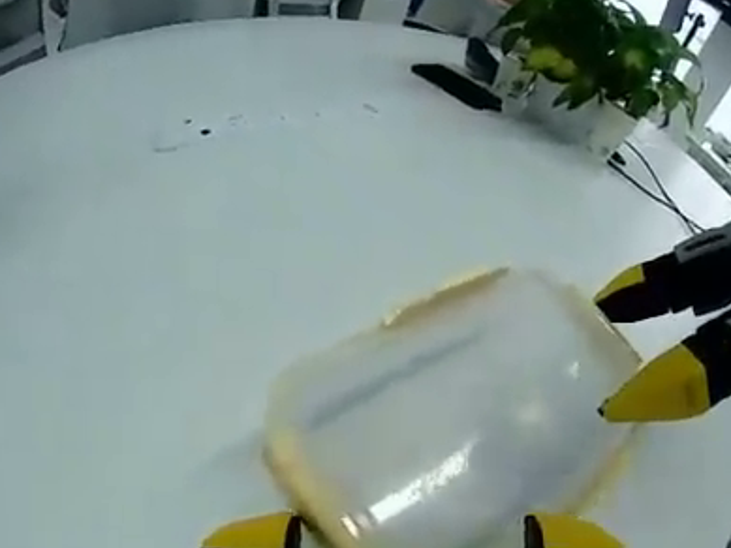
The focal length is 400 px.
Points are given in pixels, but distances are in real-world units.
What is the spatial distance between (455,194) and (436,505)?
11.30 inches

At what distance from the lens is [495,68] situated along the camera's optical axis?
2.201 ft

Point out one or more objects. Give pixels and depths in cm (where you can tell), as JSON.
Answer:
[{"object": "potted plant", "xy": [592, 36], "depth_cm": 46.2}, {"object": "white round table", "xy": [66, 303]}, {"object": "clear plastic container", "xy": [451, 434]}, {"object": "dark phone", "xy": [457, 87], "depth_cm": 60.6}]

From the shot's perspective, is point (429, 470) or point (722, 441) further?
point (722, 441)

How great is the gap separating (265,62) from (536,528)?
0.627 metres

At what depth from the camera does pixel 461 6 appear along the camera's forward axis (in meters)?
1.216

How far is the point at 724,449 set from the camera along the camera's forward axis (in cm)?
22.9

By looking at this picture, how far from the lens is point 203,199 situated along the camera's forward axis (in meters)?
0.288

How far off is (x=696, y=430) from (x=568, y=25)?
23.17 inches

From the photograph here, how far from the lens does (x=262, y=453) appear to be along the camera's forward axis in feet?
0.565

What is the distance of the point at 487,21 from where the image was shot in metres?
1.153

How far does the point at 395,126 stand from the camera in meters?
0.446

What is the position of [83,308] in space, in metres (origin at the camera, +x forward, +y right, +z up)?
(0.202, -0.177, -0.013)

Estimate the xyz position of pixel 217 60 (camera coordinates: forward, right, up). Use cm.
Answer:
(51.3, -23.2, 32.9)

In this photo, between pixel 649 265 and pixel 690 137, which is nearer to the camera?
pixel 649 265

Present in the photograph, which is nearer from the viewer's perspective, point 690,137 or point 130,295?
point 130,295

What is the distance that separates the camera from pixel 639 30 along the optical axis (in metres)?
0.413

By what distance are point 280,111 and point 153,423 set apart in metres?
0.353
